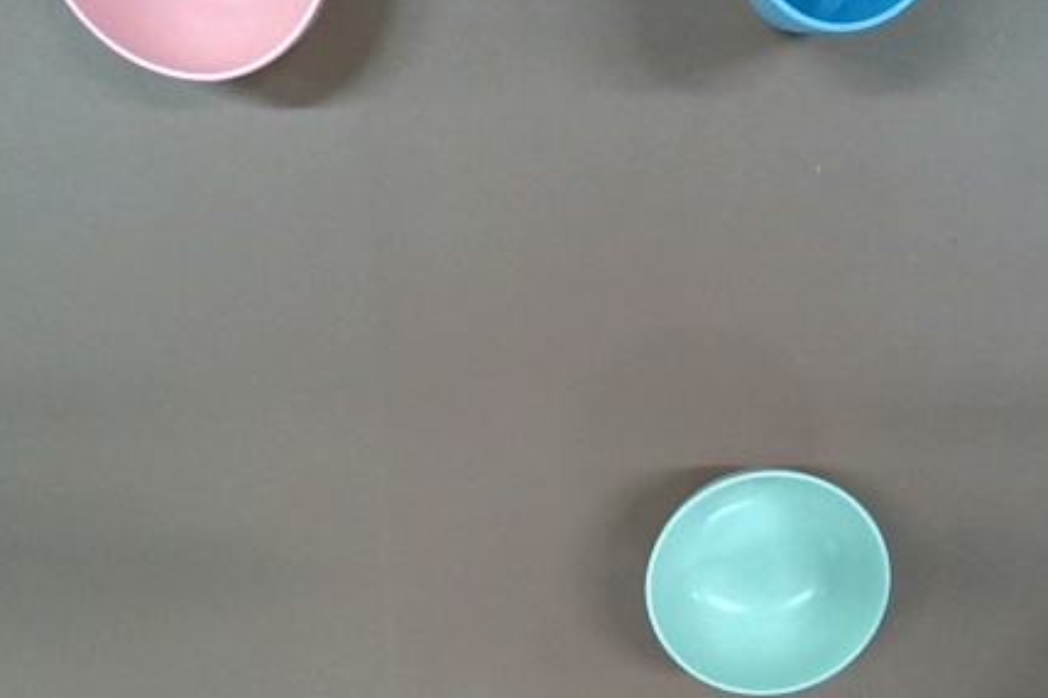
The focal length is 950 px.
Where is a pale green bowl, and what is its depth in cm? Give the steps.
Location: (770, 571)
Edge pixels: (647, 582), (890, 582)
Span in the image = 890 − 647 = 243 px
True span ≈ 13.5 cm
Depth = focal length × true span ÷ span in the image = 950 × 13.5 ÷ 243 = 52.8 cm
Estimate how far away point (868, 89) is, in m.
0.492
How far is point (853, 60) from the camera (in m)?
0.487
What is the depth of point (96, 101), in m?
0.494
